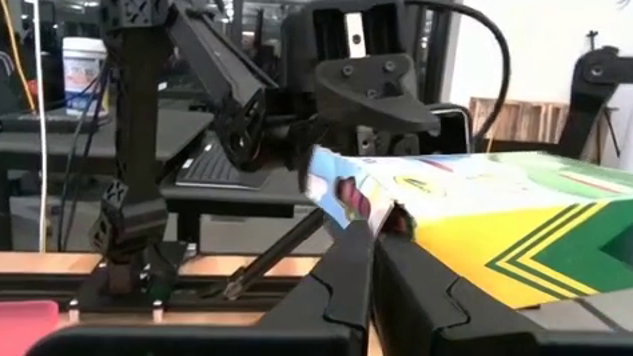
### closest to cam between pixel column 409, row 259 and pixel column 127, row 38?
pixel column 409, row 259

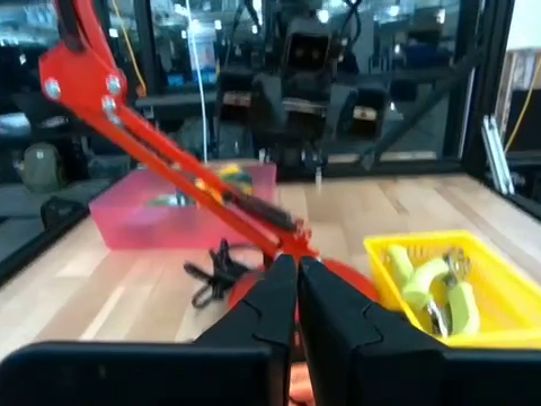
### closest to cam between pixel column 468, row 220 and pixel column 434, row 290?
pixel column 434, row 290

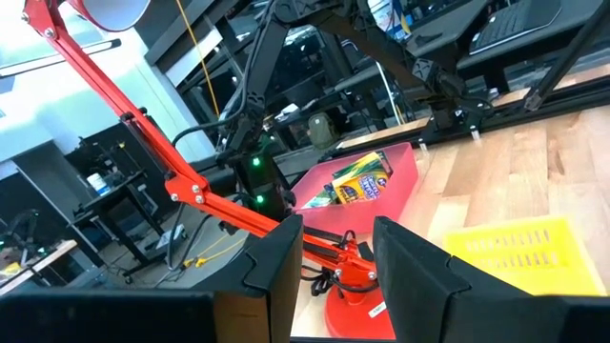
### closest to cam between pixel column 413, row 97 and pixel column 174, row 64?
pixel column 413, row 97

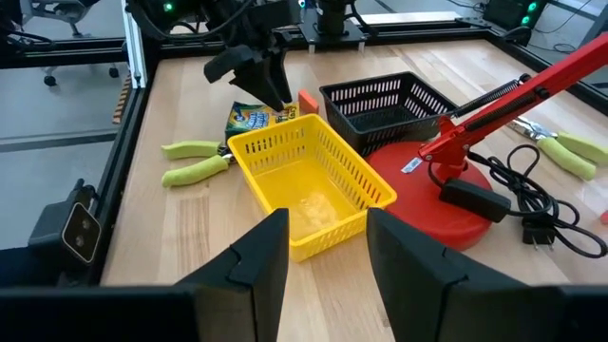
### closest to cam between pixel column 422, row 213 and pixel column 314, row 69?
pixel column 422, row 213

